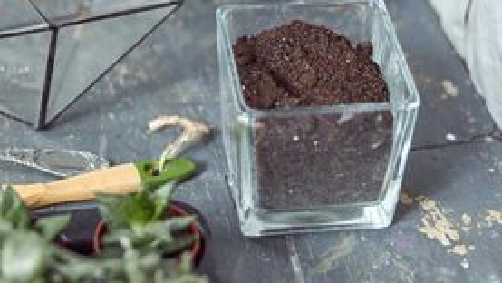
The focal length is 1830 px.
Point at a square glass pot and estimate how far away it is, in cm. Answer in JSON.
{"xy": [318, 138], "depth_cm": 95.2}
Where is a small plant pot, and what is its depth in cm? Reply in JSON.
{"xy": [173, 211], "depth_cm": 93.2}
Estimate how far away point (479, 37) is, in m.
1.076
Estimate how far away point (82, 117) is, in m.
1.079
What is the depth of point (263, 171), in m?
0.966
